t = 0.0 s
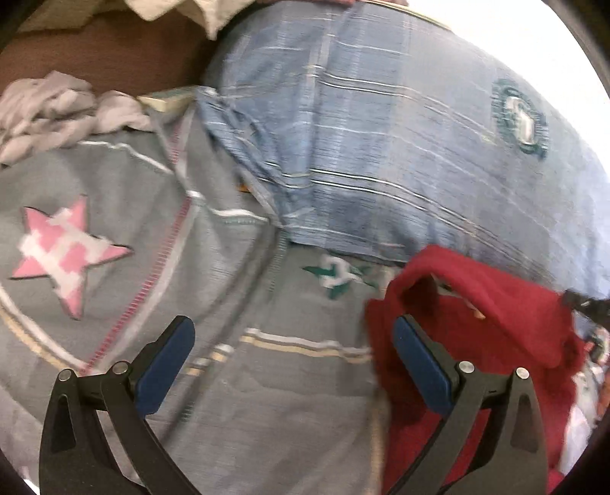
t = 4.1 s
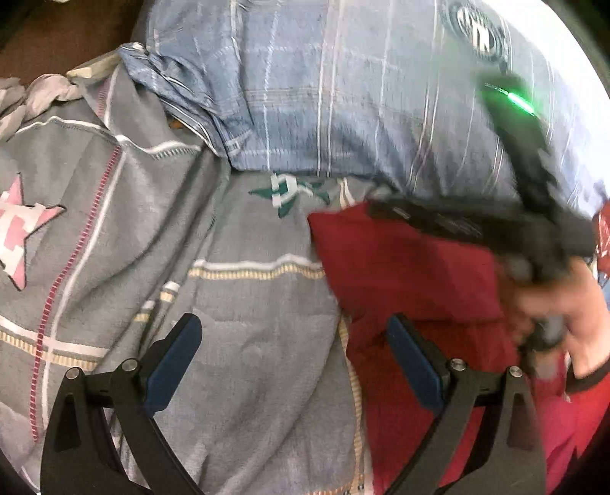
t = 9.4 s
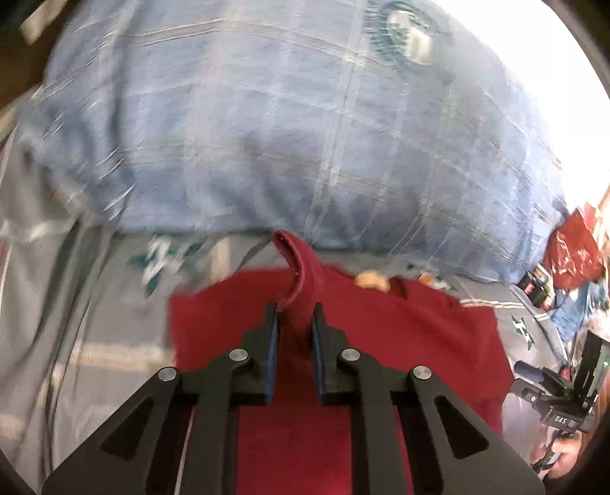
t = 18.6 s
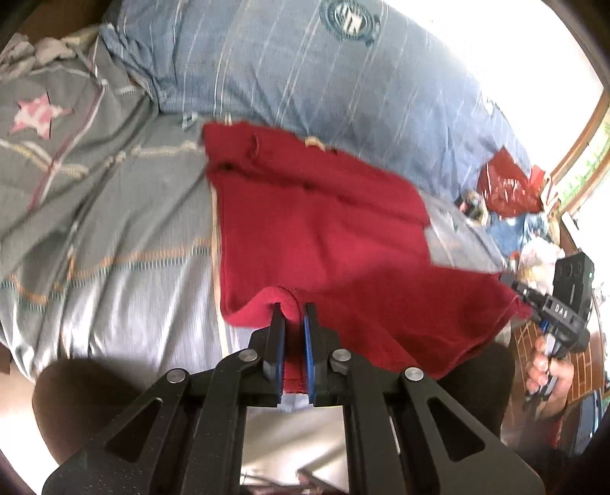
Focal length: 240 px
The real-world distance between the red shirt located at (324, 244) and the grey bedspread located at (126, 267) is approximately two hundred nineteen millimetres.
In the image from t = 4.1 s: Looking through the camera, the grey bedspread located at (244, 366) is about one hundred forty-one millimetres away.
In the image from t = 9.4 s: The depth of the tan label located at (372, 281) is two hundred seventy-four millimetres.
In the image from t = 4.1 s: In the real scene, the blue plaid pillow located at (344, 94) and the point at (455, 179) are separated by two hundred ten millimetres, point to point.
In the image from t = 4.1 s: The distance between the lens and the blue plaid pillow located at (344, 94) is two hundred thirty-nine millimetres.
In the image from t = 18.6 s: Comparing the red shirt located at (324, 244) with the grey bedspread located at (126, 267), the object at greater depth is the red shirt.
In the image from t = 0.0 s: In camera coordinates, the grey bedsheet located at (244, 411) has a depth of one hundred forty-seven millimetres.
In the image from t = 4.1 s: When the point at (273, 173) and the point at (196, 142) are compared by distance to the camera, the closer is the point at (196, 142).
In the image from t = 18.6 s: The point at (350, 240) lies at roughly two hundred ninety-five millimetres from the camera.
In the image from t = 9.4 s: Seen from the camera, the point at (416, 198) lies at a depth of two hundred eighty-eight millimetres.
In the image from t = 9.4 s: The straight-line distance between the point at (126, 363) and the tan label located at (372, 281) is two hundred eighty millimetres.
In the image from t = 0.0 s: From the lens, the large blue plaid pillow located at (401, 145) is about two hundred seventy-two millimetres away.
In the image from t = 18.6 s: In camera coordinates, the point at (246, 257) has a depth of two hundred thirty-six millimetres.
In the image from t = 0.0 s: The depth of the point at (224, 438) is one hundred twenty-three millimetres.
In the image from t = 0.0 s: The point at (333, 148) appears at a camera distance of three hundred millimetres.
